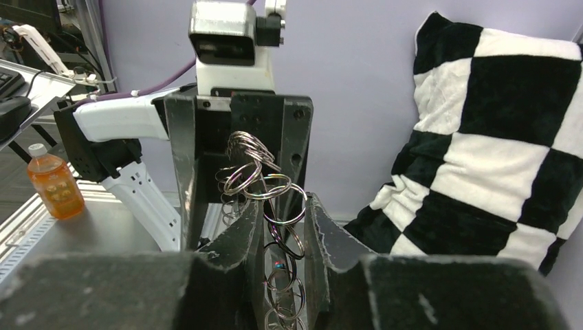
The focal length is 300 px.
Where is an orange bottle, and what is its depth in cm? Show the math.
Location: (49, 173)
Opposite edges: (35, 144), (70, 216)
Size in the image = √((70 - 35)² + (216 - 144)²) = 80 px
Real size ≈ 20.0 cm
Depth = focal length · real size / size in the image = 300 · 20.0 / 80 = 75.0 cm
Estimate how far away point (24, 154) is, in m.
1.251
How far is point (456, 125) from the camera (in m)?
0.581
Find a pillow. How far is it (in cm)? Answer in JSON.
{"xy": [482, 197], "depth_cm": 54.9}
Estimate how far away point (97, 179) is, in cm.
47.3
